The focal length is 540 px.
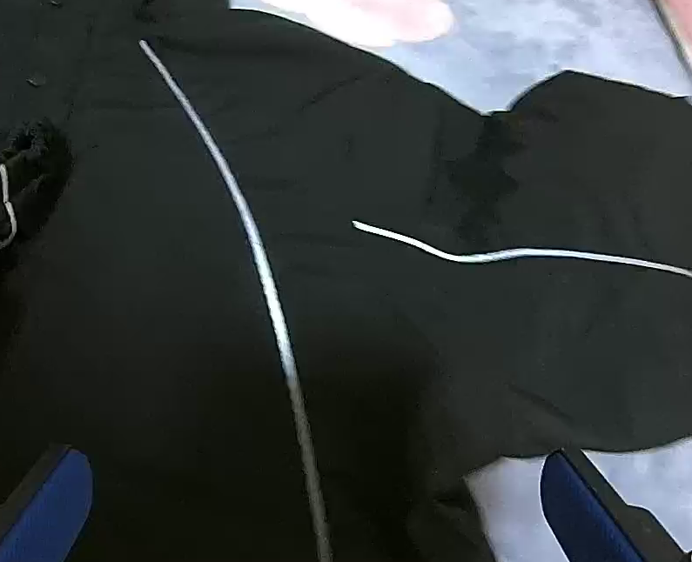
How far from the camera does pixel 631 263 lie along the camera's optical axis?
9.93 inches

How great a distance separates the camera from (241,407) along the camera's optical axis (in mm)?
232

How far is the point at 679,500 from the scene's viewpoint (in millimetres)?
256

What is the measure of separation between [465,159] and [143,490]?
0.811 ft

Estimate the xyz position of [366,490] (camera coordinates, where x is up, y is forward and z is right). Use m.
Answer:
(-0.091, 0.223, 0.010)

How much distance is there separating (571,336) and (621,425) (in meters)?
0.06

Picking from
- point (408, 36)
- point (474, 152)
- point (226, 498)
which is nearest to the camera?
point (226, 498)

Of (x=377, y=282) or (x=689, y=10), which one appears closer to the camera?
(x=377, y=282)

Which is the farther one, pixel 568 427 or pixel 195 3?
pixel 195 3

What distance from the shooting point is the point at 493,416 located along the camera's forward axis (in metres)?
0.23

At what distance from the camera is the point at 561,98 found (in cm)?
28.5

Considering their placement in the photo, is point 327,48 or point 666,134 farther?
point 327,48

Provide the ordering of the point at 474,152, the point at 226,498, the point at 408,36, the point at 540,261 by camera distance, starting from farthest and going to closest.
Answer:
the point at 408,36
the point at 474,152
the point at 540,261
the point at 226,498

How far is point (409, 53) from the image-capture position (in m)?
0.36

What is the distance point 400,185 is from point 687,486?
0.25 meters

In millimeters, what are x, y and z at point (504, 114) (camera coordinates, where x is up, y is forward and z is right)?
(103, 312, 99)

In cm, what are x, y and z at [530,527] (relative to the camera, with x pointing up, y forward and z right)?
(-12.3, 23.8, 9.4)

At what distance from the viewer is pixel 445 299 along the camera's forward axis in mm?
255

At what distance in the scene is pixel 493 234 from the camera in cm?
26.6

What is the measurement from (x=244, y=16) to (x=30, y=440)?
28.7 centimetres

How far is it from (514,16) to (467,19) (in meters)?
0.05

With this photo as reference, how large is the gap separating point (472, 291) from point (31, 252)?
224mm

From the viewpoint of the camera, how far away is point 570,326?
0.25 m
